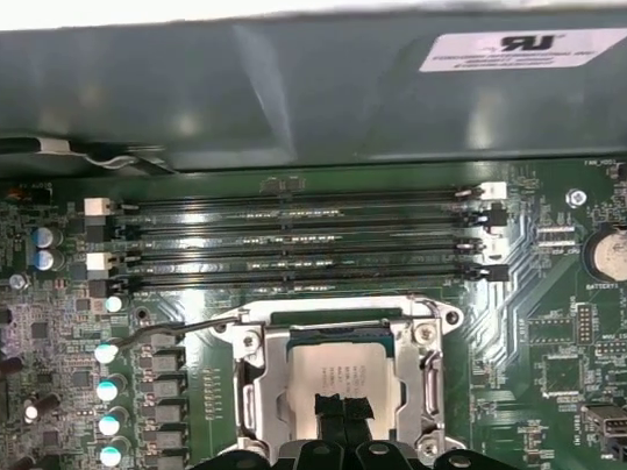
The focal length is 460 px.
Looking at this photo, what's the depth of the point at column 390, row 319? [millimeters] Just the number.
184
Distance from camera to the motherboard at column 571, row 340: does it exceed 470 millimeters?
No.
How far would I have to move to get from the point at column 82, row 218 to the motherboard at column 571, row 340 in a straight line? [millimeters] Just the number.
210
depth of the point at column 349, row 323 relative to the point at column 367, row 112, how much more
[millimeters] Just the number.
72
